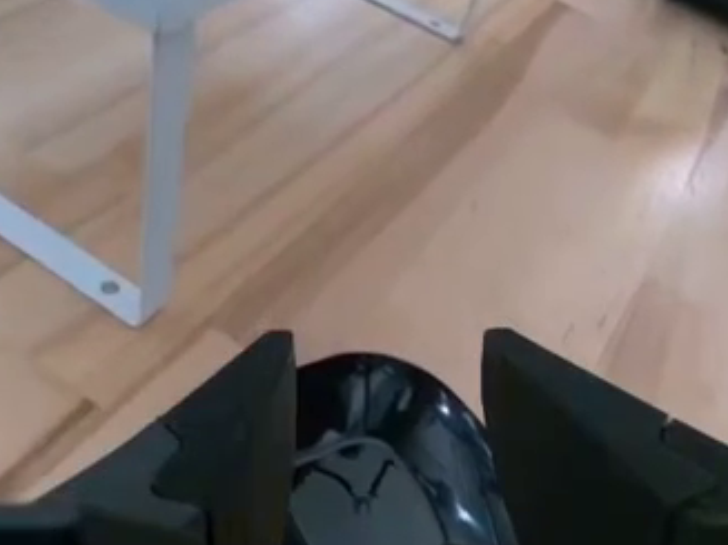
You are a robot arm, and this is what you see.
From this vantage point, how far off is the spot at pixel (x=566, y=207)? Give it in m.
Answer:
About 0.383 metres
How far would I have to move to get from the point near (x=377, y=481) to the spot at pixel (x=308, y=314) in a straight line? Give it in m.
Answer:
About 0.080 metres
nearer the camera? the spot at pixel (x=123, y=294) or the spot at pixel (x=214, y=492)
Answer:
The spot at pixel (x=214, y=492)
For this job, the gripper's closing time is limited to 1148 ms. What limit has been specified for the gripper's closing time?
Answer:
The gripper's closing time is limited to 1148 ms.
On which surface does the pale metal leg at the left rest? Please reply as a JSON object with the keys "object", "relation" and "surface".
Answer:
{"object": "pale metal leg", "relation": "on", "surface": "wooden floor"}
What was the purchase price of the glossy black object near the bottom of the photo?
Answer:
The price cannot be determined from the photo.
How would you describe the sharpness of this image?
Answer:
Somewhat soft and blurry.
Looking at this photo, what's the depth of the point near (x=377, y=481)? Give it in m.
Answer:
About 0.231 metres
